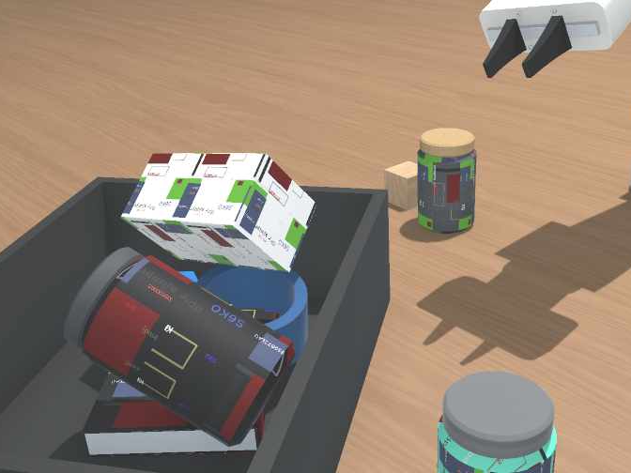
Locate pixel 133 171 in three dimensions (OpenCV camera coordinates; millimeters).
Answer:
(-265, -95, 1157)

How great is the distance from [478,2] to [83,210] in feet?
5.652

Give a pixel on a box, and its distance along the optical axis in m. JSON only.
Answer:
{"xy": [222, 209], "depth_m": 0.599}

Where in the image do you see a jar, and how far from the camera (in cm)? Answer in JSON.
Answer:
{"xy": [446, 180], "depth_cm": 87.8}

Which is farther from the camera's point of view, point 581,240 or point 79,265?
point 581,240

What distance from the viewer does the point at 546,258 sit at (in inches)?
33.30

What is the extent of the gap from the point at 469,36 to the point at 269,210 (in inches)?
53.56

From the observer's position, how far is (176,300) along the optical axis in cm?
53.7

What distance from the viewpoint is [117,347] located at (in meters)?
0.530

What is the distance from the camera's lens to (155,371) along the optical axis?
527 mm

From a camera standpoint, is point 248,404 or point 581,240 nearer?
point 248,404

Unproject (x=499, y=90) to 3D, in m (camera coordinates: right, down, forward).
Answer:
(0.335, -0.266, 1.423)

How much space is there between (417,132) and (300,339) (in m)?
0.664

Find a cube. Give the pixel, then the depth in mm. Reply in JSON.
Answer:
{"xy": [402, 185], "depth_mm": 971}

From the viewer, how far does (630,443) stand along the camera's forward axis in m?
0.582

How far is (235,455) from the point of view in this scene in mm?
594

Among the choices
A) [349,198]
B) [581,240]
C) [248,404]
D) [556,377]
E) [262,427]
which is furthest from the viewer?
[581,240]

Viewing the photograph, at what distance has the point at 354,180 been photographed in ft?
3.531

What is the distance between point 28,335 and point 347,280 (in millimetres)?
297

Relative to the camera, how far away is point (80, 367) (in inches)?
28.01
